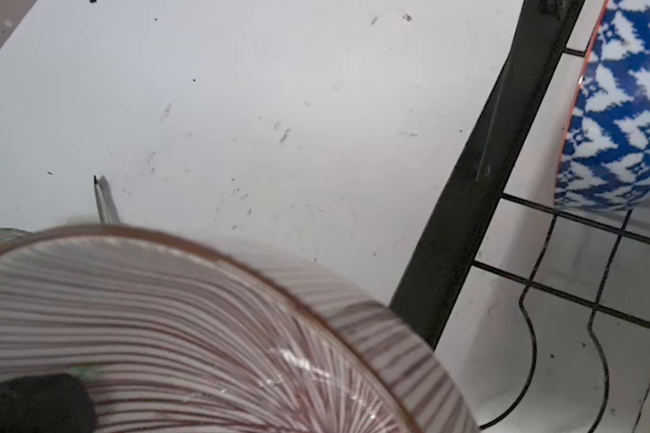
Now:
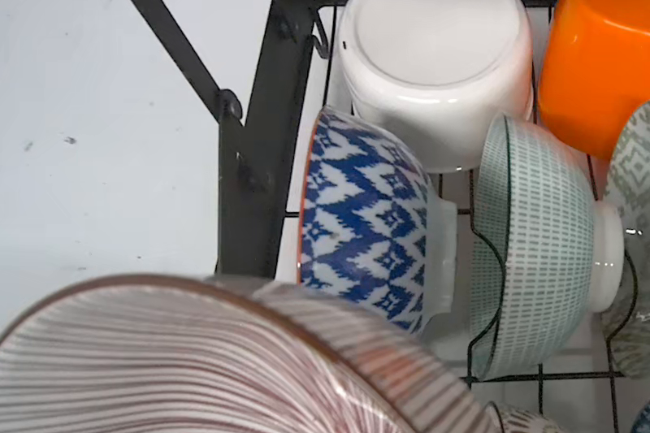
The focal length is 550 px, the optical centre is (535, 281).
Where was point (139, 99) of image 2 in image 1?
out of view
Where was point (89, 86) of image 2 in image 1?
out of view
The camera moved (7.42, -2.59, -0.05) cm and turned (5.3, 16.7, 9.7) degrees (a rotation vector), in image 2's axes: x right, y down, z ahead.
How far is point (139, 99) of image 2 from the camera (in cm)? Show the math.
Same point in image 1: out of view, so can't triangulate
Depth by eye ~ 35.3 cm
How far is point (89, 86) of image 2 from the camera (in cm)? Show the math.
Same point in image 1: out of view, so can't triangulate
Depth by eye ~ 35.5 cm
